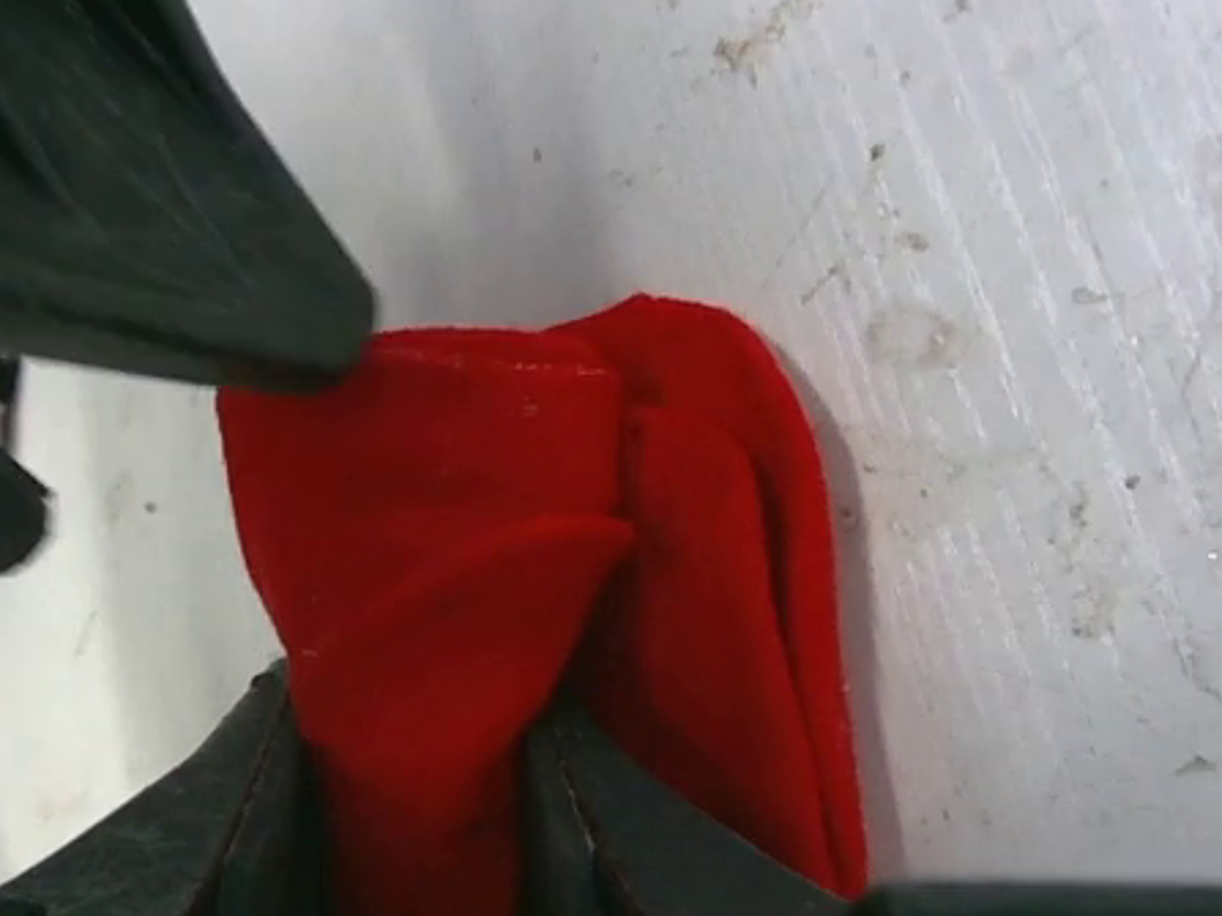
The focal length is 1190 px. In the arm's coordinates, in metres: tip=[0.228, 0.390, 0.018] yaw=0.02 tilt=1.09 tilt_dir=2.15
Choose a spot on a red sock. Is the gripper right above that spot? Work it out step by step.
Red sock: pixel (531, 509)
Going straight down, the gripper lands at: (488, 672)
Gap right in the image ≈ 0.029 m
Gap up in the image ≈ 0.021 m
Image right, in the arm's axes = (cos(yaw), sin(yaw)) = (cos(0.02), sin(0.02)) = (1.000, 0.020)
Image up, in the arm's axes = (-sin(yaw), cos(yaw)) = (-0.020, 1.000)
Move = gap right × image right + gap up × image up = 0.029 × (1.000, 0.020) + 0.021 × (-0.020, 1.000) = (0.029, 0.022) m
New position = tip + move = (0.228, 0.390) + (0.029, 0.022) = (0.257, 0.412) m
Length of the move = √(0.029² + 0.022²) = 0.036 m
Lined up (within 0.02 m)? 0.036 ≥ 0.02, so no
